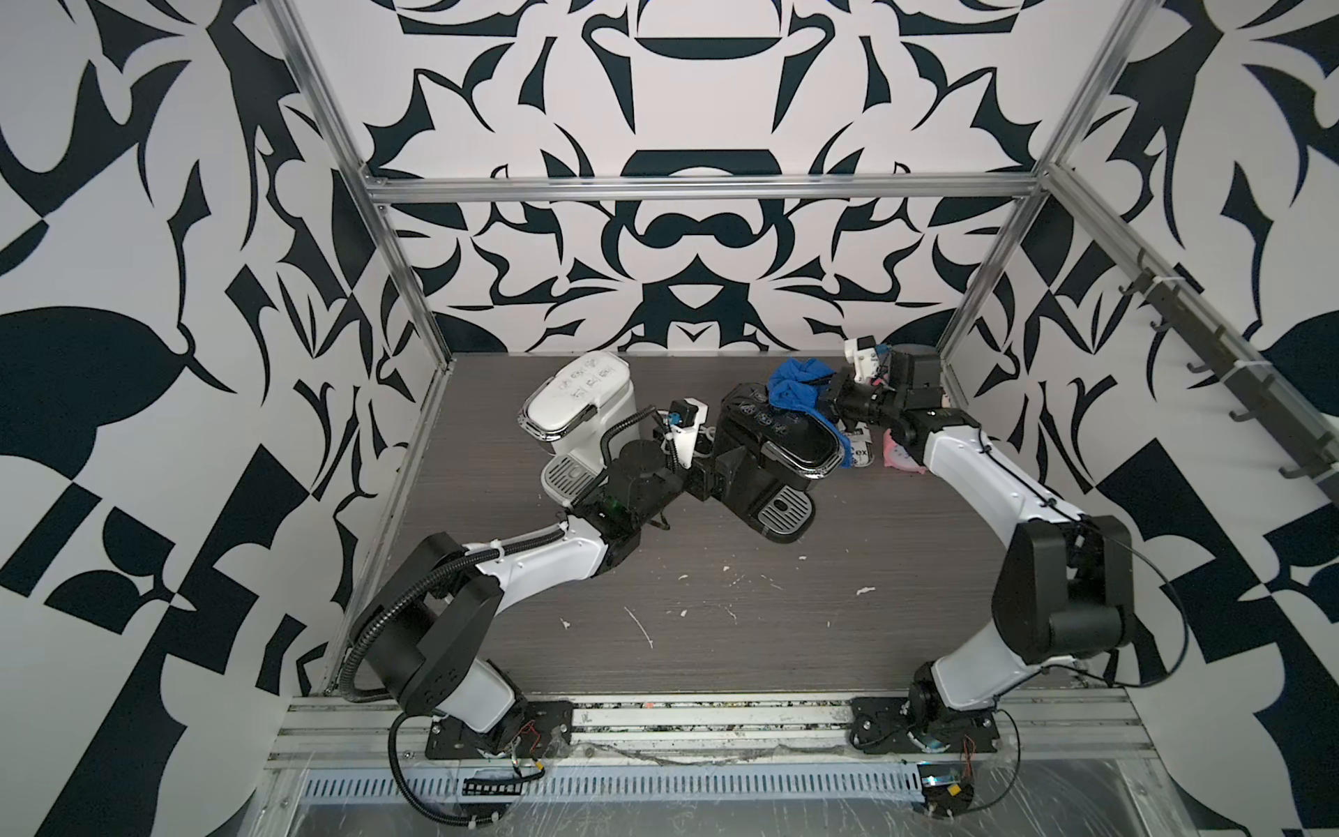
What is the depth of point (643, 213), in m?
0.994
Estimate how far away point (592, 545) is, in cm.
60.3
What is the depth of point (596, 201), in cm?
97.9
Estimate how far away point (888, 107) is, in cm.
84.9
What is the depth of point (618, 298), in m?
1.142
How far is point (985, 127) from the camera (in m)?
0.879
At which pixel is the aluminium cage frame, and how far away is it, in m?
(1039, 185), 0.920 m
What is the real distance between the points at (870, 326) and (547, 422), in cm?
78.8
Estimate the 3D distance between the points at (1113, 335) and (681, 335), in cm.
77.5
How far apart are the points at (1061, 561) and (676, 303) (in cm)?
85.0
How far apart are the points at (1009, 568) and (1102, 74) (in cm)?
79.1
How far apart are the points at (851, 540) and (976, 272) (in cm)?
63.0
